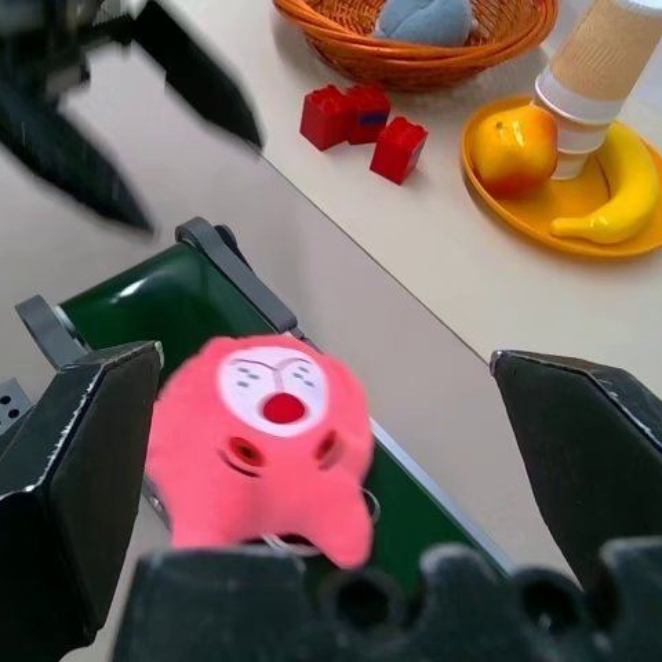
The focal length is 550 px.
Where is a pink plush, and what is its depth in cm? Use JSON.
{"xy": [261, 437], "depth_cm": 20.8}
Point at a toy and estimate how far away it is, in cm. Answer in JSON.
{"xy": [399, 145], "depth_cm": 43.0}
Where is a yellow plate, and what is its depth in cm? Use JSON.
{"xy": [577, 196], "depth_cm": 46.4}
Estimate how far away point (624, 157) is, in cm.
45.4
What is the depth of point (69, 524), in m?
0.062
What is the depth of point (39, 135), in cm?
18.4
